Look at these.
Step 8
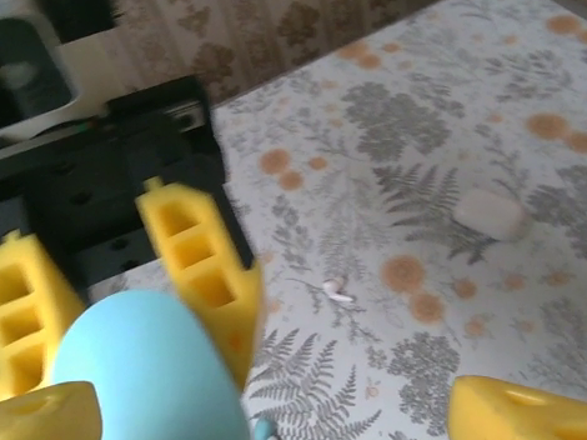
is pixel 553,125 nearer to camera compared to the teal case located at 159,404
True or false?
false
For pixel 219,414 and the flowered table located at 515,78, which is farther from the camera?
flowered table located at 515,78
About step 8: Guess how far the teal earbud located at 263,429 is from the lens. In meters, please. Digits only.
0.408
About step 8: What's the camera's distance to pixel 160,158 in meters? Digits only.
0.146
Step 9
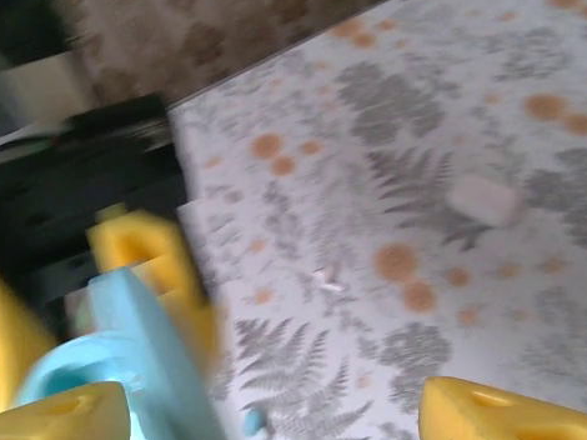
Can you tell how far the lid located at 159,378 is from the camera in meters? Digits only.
0.111
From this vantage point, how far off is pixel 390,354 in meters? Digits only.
0.424
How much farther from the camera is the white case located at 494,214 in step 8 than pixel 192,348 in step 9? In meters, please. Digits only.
0.343
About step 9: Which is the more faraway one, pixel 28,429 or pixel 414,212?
pixel 414,212
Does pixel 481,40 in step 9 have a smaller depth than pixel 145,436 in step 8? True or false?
false
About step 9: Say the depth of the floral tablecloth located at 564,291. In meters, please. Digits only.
0.420
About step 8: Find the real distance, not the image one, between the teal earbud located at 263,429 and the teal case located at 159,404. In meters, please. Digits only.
0.331
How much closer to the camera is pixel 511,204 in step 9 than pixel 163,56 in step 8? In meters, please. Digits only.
0.225
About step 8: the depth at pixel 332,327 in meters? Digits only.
0.459
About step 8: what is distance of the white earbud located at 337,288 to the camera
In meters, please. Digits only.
0.475
